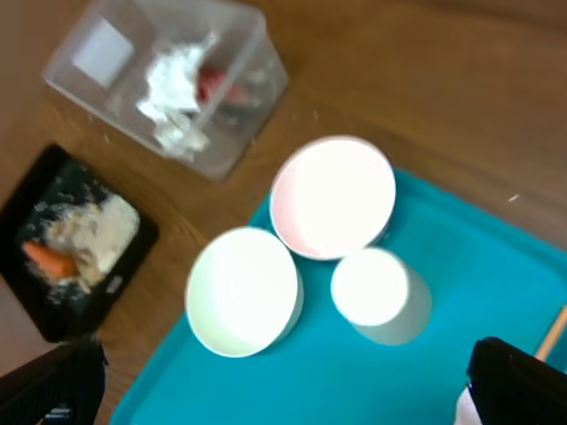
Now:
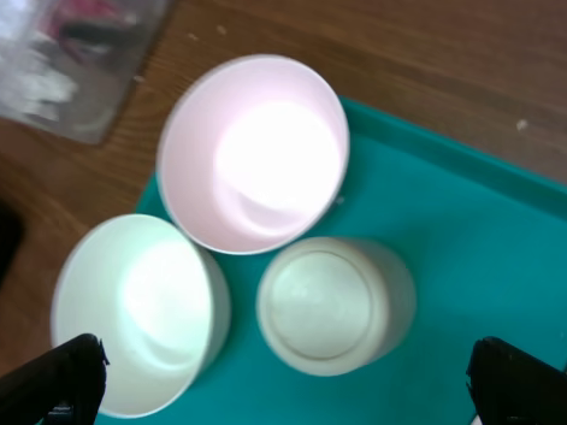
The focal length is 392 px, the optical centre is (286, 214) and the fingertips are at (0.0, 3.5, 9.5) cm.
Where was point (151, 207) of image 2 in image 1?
[260, 222]
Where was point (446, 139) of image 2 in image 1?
[460, 201]
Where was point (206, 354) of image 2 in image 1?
[288, 320]
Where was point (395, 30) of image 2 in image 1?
[433, 129]
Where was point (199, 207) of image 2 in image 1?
[293, 225]
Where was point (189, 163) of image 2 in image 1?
[289, 198]
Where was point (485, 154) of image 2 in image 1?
[484, 214]
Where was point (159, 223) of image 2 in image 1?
[264, 233]
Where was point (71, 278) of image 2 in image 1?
[201, 264]
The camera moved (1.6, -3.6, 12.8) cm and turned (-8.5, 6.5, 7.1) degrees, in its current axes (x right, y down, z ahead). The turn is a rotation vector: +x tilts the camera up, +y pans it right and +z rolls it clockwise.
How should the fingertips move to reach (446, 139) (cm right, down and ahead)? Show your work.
Match in image 1: (460, 201)
Lens distortion: small
With the camera's turn undone = (460, 201) rotated by (8.5, -6.5, -7.1) degrees = (406, 126)
Parallax in x = 406 − 446 = -40 px
Pixels from centre = 406 − 286 = 120 px
Depth = (focal length × move right − pixels from centre × move ahead) / parallax = (392 × 1.6 − 120 × 12.8) / (-40) = (627.2 − 1536) / (-40) = -908.8 / (-40) = 22.7 cm
Right of the camera = (x − centre x) × depth / focal length = (446 − 286) × 22.7 / 392 = 9.3 cm
Down from the camera = (y − centre y) × depth / focal length = (139 − 214) × 22.7 / 392 = -4.3 cm
Offset = (right, down, depth) − fingertips = (9.3, -4.3, 22.7) − (0.0, 3.5, 9.5) = (9.3, -7.8, 13.2) cm
Is that point where the fingertips would close? no
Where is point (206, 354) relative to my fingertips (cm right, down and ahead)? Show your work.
Match in image 1: (288, 320)
Lens distortion: small
With the camera's turn undone = (288, 320) rotated by (8.5, -6.5, -7.1) degrees = (253, 262)
Parallax in y = 262 − 354 = -92 px
Pixels from centre = 262 − 214 = 48 px
Depth = (focal length × move down − pixels from centre × move ahead) / parallax = (392 × (-3.6) − 48 × 12.8) / (-92) = (-1411.2 − 614.4) / (-92) = -2025.6 / (-92) = 22.0 cm
Right of the camera = (x − centre x) × depth / focal length = (206 − 286) × 22.0 / 392 = -4.5 cm
Down from the camera = (y − centre y) × depth / focal length = (354 − 214) × 22.0 / 392 = 7.9 cm
Offset = (right, down, depth) − fingertips = (-4.5, 7.9, 22.0) − (0.0, 3.5, 9.5) = (-4.5, 4.4, 12.5) cm
Is that point where the fingertips would close? no
